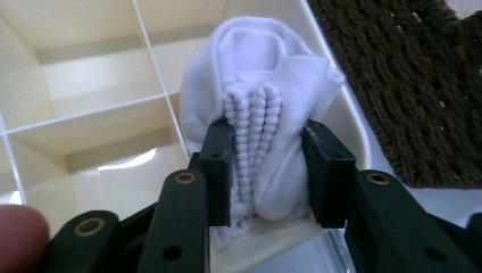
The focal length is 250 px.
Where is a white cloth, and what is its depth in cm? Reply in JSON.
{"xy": [258, 82], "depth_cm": 8.8}
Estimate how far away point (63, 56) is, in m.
0.141
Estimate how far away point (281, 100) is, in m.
0.087
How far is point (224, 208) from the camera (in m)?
0.074
